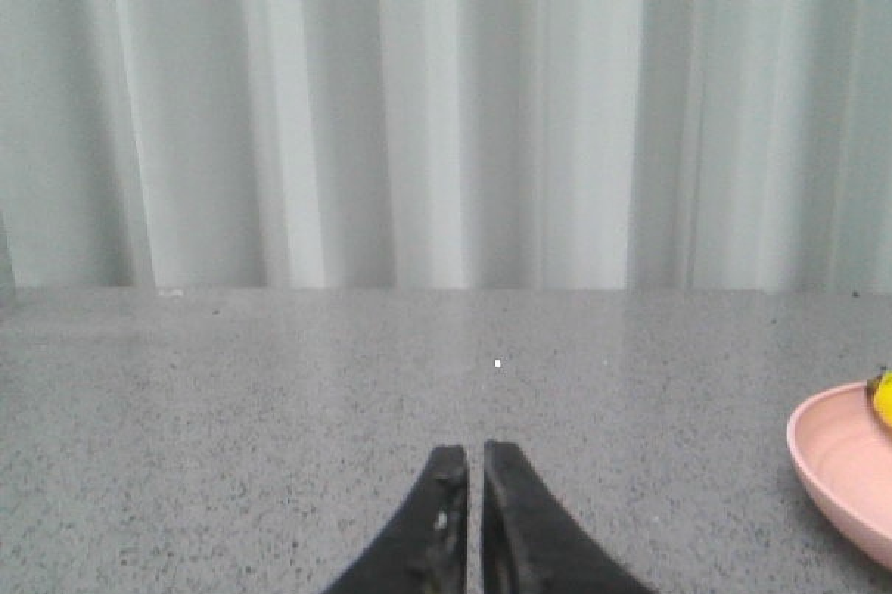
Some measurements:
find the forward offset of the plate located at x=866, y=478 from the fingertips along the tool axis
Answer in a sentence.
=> The remaining forward travel before the fingers are even with the plate located at x=866, y=478 is 19.1 centimetres.
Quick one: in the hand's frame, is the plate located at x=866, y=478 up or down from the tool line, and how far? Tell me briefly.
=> Move 11.3 centimetres down.
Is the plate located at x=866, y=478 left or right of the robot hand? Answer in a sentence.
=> For alignment with the plate located at x=866, y=478, the direction of travel is right.
